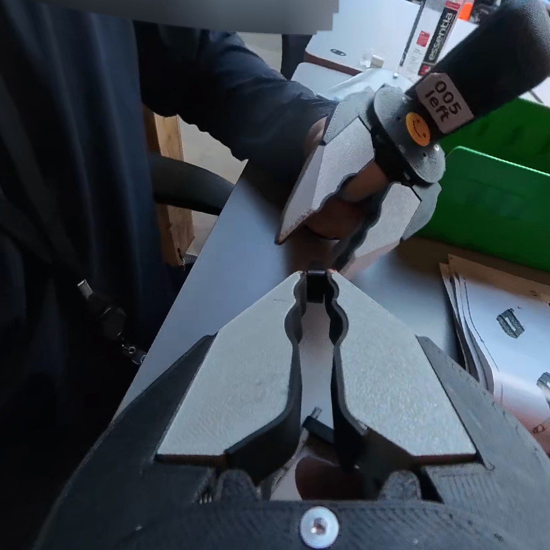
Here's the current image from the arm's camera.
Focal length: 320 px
The depth at point [169, 339] is 9.1 inches.
In the real scene, point [169, 339] and point [542, 416] are separated by 9.9 inches, point to point.
The actual distance between point [365, 33] and point [325, 136] is close to 35.3 inches.
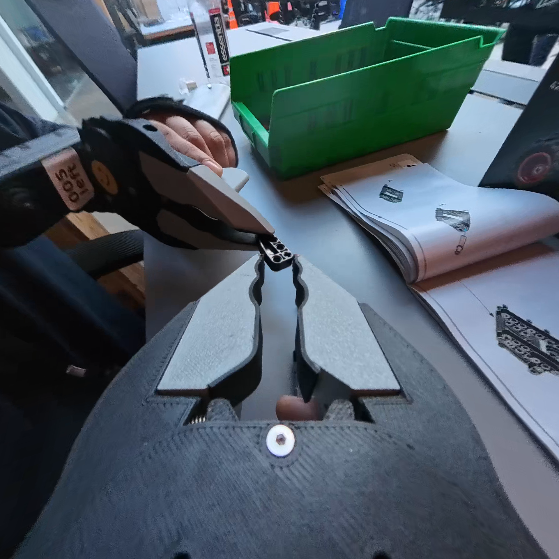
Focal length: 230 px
The depth at point [82, 221] is 31.7 inches.
In the real scene, point [82, 221] and point [5, 433] are separated by 34.2 inches, point to point.
The actual distance between point [26, 446] and point [517, 238] is close to 15.6 inches.
